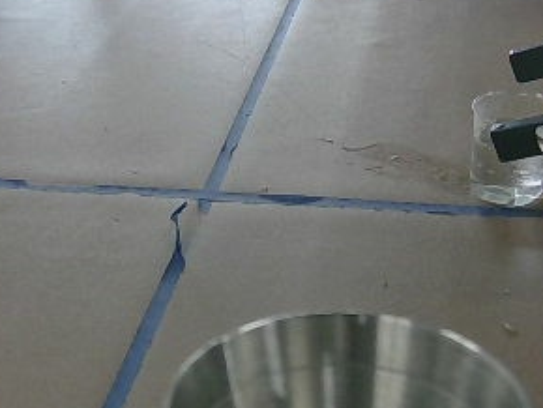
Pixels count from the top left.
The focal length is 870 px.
Operator: I want to know how far the surface at (527, 272) is from the camera. Measure in inches. Just the number.
Robot: 19.3
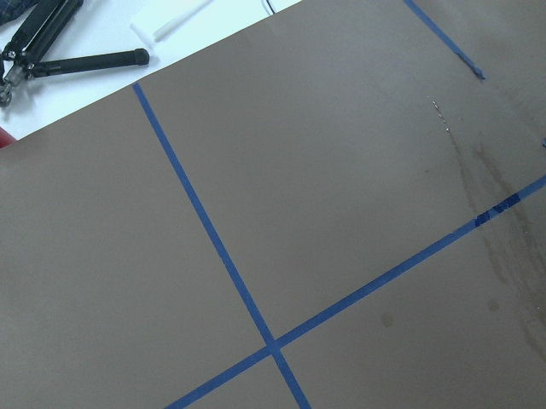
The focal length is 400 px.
Operator: I want to know how far the surface at (447, 118) is from the camera. Measure in inches. Just the number.
Robot: 19.8
